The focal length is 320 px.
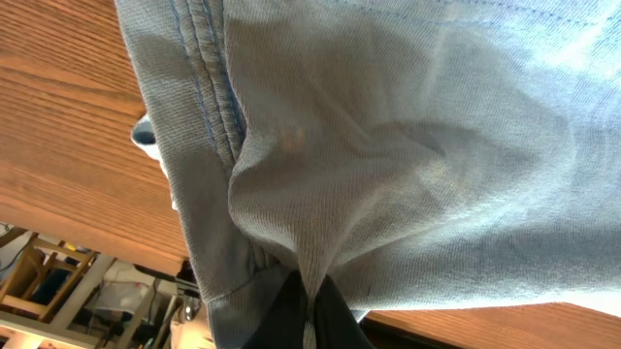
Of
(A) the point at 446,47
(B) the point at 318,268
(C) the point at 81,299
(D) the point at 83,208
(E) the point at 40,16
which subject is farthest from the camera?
(C) the point at 81,299

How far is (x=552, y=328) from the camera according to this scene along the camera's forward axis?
0.890ft

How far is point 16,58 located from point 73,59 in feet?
0.121

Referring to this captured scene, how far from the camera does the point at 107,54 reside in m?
0.153

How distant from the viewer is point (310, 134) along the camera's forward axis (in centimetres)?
12.9

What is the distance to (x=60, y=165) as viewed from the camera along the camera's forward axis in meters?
0.237

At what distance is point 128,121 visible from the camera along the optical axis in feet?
0.606

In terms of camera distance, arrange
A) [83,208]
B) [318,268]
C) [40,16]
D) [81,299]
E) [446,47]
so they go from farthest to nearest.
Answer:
[81,299]
[83,208]
[40,16]
[446,47]
[318,268]

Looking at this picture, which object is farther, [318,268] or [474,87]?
[474,87]

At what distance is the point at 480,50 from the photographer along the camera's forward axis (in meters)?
0.116

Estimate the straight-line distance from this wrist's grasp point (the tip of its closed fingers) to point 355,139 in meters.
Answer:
0.064

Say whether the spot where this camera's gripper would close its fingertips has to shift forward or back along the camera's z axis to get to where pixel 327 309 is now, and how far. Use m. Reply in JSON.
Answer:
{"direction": "back", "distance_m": 0.027}

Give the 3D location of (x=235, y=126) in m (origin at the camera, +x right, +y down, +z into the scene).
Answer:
(-0.032, -0.020, 0.131)

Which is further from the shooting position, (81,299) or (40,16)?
(81,299)

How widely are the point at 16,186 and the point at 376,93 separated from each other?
12.92 inches

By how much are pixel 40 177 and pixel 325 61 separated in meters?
0.271

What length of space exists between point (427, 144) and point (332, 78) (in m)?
0.048

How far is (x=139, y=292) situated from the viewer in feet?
8.473

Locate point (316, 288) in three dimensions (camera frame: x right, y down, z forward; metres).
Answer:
(0.001, 0.029, 0.080)

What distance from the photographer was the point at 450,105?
12.8 cm

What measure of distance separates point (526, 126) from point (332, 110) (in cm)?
8.0

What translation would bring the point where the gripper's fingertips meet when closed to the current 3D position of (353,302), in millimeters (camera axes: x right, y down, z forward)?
(20, 23, 44)

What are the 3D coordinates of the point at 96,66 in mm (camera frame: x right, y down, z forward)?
(-110, -56, 159)

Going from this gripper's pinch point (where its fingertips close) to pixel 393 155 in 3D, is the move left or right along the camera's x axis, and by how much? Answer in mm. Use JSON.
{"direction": "right", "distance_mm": 35}

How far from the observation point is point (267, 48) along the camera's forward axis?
0.123 meters

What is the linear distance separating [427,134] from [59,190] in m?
0.299

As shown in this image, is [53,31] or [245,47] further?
[53,31]
